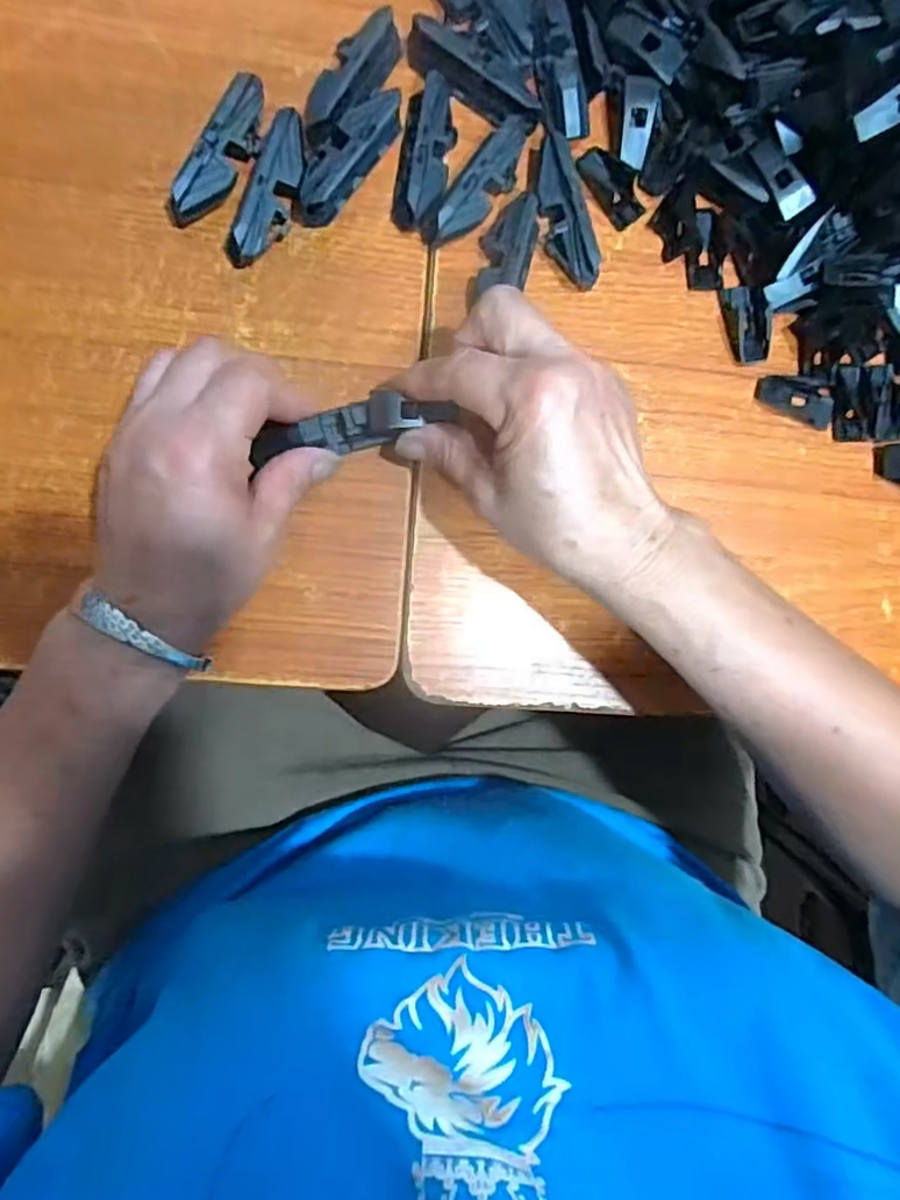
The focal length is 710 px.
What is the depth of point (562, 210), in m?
0.340
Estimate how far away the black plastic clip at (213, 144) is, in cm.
33.3
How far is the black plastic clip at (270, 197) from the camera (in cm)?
33.7
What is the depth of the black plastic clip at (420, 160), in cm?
34.3
